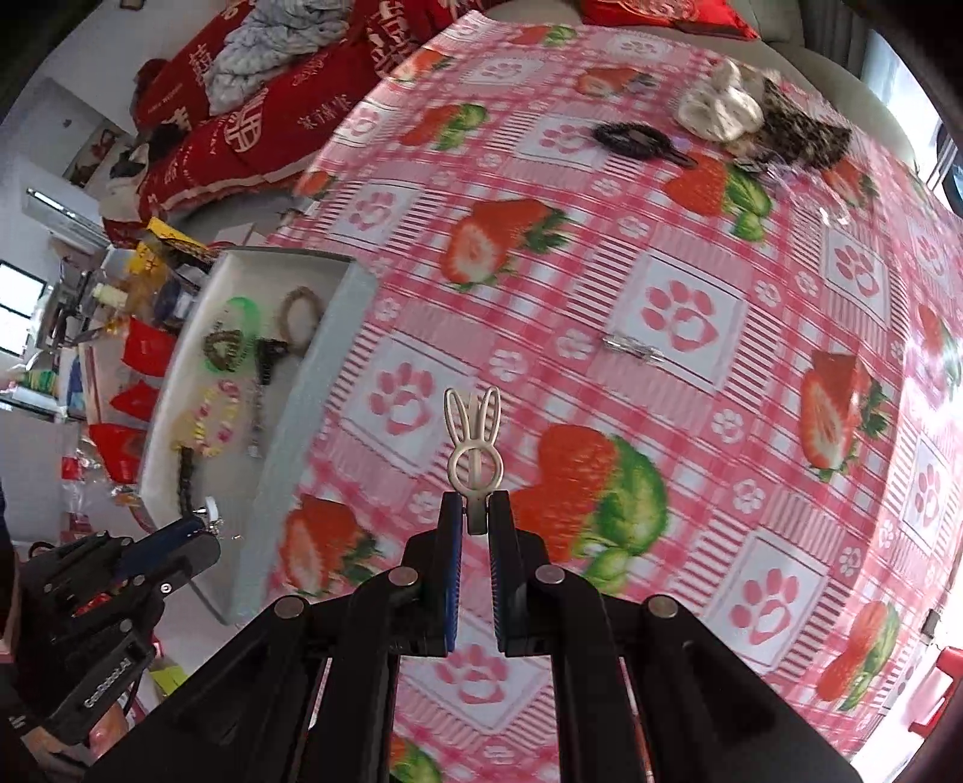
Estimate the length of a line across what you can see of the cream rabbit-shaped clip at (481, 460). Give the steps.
True span ~ 1.9 cm
Opposite edges: (448, 462), (502, 459)
Span in the image = sqrt((502 - 448)**2 + (462 - 459)**2) = 54 px
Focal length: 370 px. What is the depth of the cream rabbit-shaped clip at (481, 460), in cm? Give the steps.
Distance from the camera = focal length * true span / span in the image = 370 * 1.9 / 54 = 13.0 cm
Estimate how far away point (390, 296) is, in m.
0.250
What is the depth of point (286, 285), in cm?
28.4
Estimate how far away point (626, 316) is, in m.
0.195
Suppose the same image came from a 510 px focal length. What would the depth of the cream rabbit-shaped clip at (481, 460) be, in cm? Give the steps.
Distance from the camera = focal length * true span / span in the image = 510 * 1.9 / 54 = 17.9 cm
